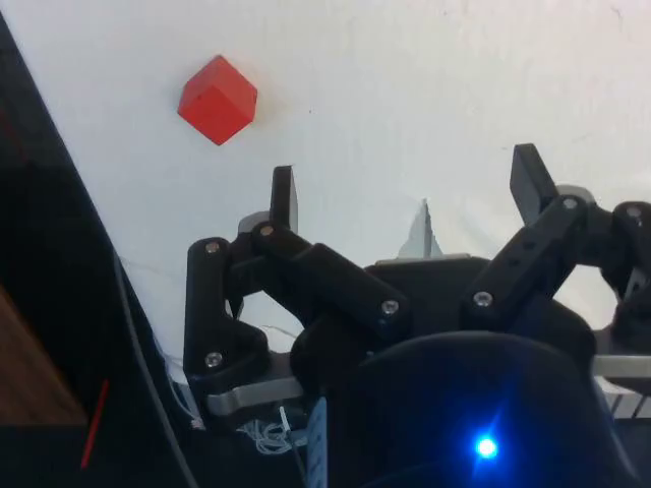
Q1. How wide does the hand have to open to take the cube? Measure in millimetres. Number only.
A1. 70

